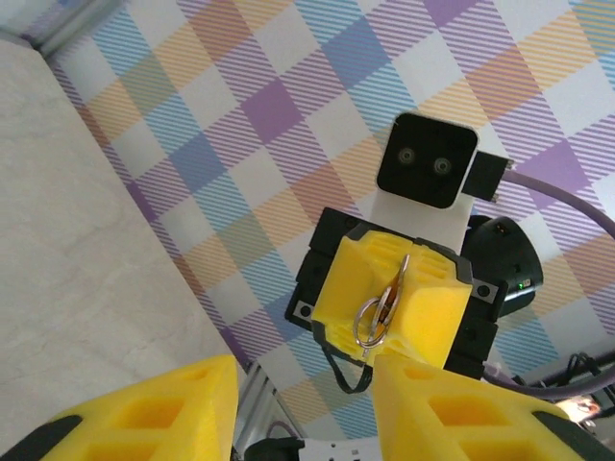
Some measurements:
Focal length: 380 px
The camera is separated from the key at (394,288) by 4.6 inches.
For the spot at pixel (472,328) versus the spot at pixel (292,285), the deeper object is the spot at pixel (292,285).
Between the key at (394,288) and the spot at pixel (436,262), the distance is 1.6 inches.
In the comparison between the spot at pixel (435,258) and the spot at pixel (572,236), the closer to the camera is the spot at pixel (435,258).
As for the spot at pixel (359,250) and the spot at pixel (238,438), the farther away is the spot at pixel (238,438).
